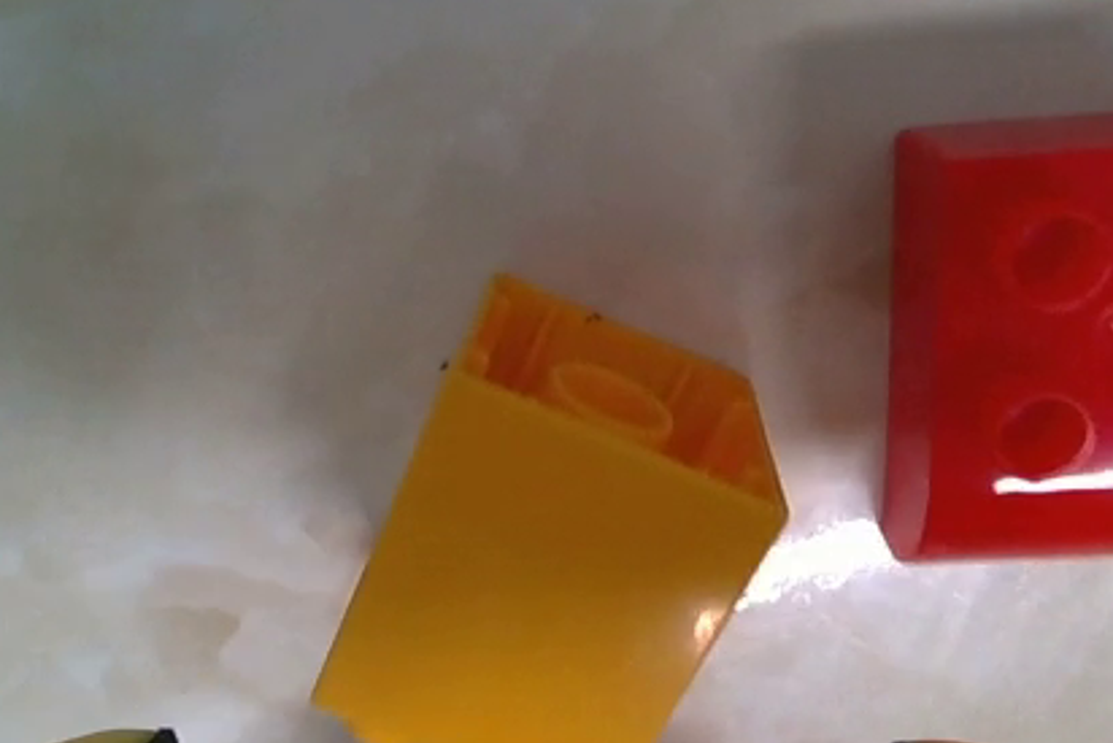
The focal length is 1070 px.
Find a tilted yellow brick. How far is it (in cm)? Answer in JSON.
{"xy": [557, 557], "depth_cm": 9.4}
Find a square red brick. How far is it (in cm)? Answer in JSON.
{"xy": [1108, 341], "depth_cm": 9.2}
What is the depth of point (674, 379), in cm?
11.0
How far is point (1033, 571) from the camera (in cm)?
12.4
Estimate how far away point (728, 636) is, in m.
0.13
